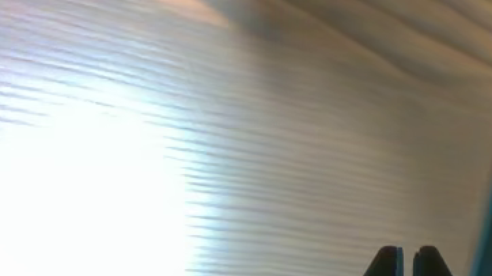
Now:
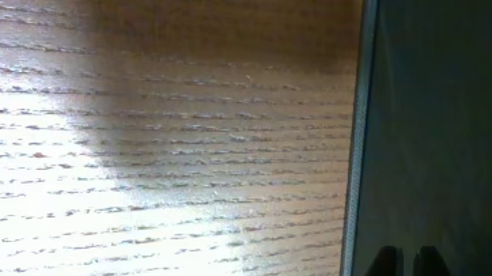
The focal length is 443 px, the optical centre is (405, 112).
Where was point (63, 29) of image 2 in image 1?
[366, 135]
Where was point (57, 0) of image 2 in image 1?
[369, 122]
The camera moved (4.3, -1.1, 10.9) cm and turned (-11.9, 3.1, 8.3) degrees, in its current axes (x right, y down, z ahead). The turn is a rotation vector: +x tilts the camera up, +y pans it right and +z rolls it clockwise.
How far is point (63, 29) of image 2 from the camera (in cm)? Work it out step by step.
In image 1: (366, 135)
Lens distortion: too large to triangulate
Estimated depth ≈ 9.4 cm
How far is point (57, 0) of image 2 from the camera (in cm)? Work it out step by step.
In image 1: (369, 122)
Lens distortion: too large to triangulate
Estimated depth ≈ 9.2 cm
